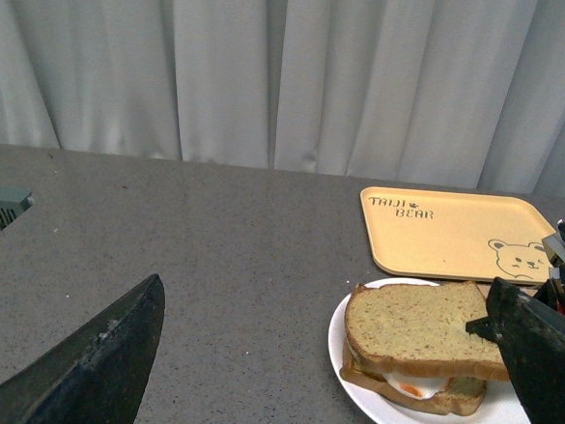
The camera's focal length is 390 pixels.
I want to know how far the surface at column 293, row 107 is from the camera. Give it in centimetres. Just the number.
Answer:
68.5
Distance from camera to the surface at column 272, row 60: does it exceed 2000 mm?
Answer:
no
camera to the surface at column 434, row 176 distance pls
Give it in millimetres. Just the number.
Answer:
738
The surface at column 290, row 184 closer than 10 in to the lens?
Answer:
no
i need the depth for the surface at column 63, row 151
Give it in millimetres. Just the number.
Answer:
787
